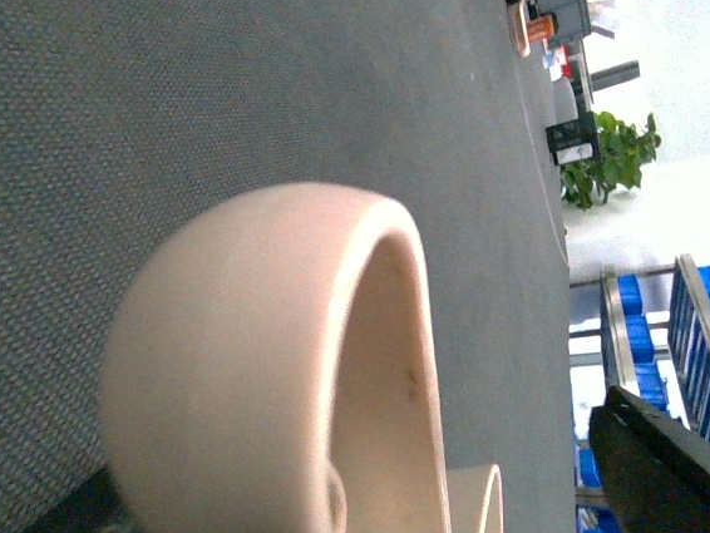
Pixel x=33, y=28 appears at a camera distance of 112 millimeters.
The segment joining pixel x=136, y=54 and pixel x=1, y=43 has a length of 35 millimeters.
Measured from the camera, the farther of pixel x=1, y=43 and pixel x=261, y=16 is pixel x=261, y=16.
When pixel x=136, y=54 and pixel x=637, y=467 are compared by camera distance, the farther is pixel x=136, y=54.
